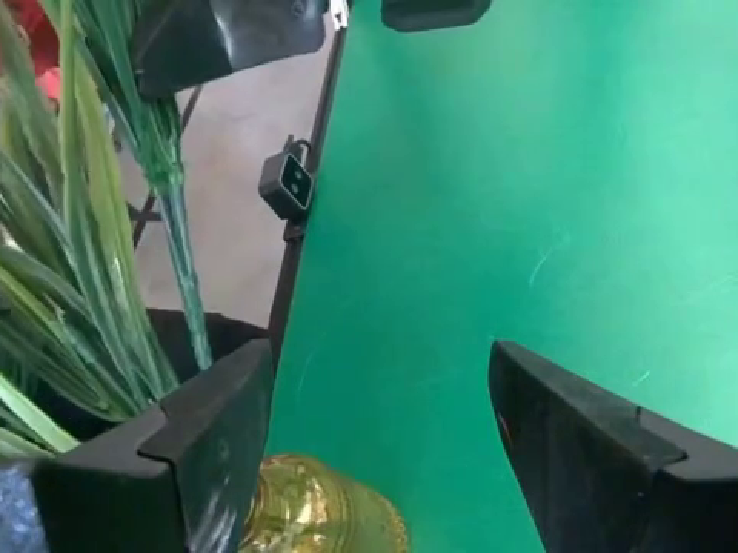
(1) In this picture, how far from the camera is the spot at pixel x=345, y=281 (inches)?
Solution: 16.5 inches
(2) The spot at pixel x=188, y=43 or the spot at pixel x=212, y=189: which one is nearer the camera?
Solution: the spot at pixel x=188, y=43
(3) whats closer to the camera the spot at pixel x=537, y=476 or the spot at pixel x=629, y=46
Solution: the spot at pixel x=537, y=476
(4) Compared with the spot at pixel x=468, y=443, is the spot at pixel x=698, y=92 closer to the camera?
Solution: no
(5) Could you work out the distance between the spot at pixel x=537, y=476 and the spot at pixel x=345, y=281 (inches)?
Solution: 13.2 inches
(6) how far apart the spot at pixel x=698, y=92 and the spot at pixel x=629, y=46
Answer in inches.
Solution: 3.3 inches
